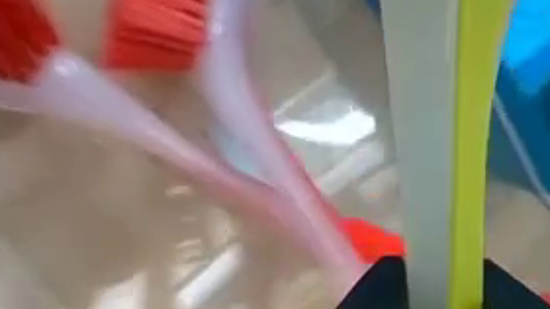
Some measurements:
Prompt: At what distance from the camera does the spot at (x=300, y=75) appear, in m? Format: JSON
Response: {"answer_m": 0.280}

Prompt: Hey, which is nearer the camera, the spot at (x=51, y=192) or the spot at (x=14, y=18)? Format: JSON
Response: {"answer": "spot at (x=14, y=18)"}

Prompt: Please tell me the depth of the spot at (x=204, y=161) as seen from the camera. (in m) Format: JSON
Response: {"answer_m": 0.226}

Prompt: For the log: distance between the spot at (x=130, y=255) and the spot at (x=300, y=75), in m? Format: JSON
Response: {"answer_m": 0.102}

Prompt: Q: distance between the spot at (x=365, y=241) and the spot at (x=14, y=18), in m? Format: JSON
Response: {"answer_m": 0.132}

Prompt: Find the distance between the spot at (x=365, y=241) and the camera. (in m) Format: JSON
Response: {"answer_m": 0.229}

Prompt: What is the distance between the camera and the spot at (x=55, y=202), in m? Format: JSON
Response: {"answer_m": 0.251}

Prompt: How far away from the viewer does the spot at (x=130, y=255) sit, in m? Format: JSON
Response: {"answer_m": 0.257}

